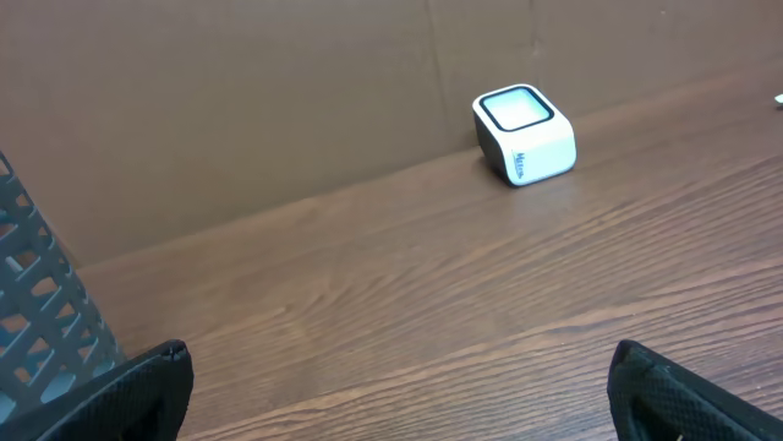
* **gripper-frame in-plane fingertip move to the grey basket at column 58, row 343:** 20 centimetres left / 10 centimetres down
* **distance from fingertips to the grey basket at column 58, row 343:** 25 centimetres
